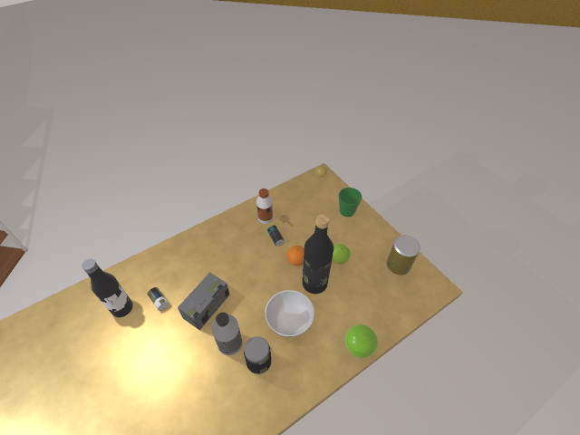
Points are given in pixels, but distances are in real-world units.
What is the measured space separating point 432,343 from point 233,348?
110.6cm

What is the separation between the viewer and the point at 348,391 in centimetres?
156.6

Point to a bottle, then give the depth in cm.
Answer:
(317, 257), 94.9 cm

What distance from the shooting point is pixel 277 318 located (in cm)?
104.3

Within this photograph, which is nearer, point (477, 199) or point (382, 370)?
point (382, 370)

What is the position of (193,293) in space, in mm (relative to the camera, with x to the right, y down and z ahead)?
(-260, 204, 1016)

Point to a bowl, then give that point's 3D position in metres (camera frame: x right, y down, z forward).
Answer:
(289, 314), at (-0.001, 0.269, 1.052)

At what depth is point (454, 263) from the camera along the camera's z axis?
1.961m

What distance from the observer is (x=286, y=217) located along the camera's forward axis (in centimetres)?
127.0

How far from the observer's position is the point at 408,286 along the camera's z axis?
1.112 metres

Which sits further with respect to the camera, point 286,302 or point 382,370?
point 382,370

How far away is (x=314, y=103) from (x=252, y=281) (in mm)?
2029

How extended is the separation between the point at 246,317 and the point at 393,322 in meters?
0.407

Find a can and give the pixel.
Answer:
(402, 255)

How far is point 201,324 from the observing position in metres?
1.017

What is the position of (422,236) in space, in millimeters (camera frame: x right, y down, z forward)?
(728, 107, 2065)

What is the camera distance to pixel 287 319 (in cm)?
104.2

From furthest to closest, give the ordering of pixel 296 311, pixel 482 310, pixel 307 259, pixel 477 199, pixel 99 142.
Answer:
pixel 99 142 → pixel 477 199 → pixel 482 310 → pixel 296 311 → pixel 307 259

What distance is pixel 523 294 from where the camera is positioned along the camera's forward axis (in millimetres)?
1849

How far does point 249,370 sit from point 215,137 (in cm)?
192.3
